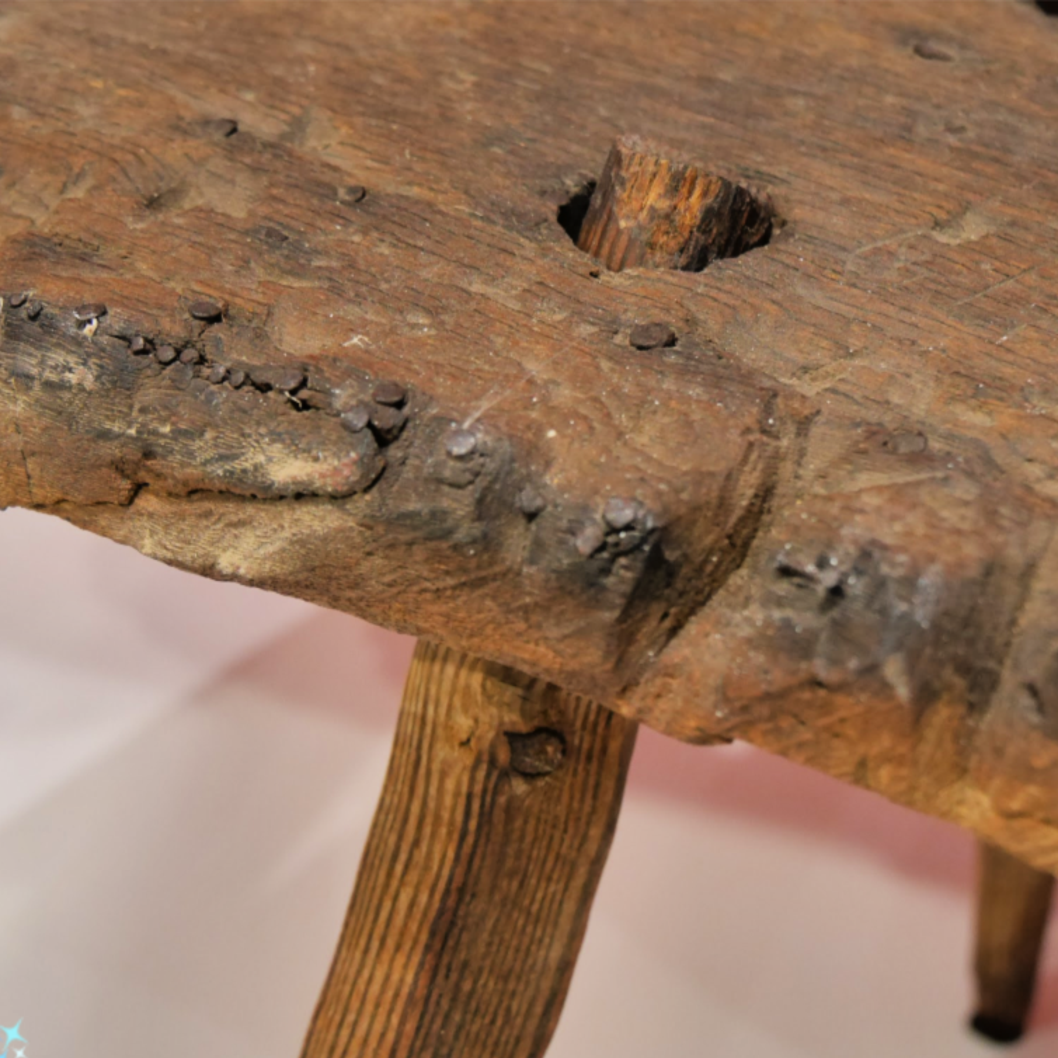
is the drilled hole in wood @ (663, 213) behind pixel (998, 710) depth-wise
yes
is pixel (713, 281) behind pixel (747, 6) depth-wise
no
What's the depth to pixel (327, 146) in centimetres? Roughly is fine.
approximately 50 cm
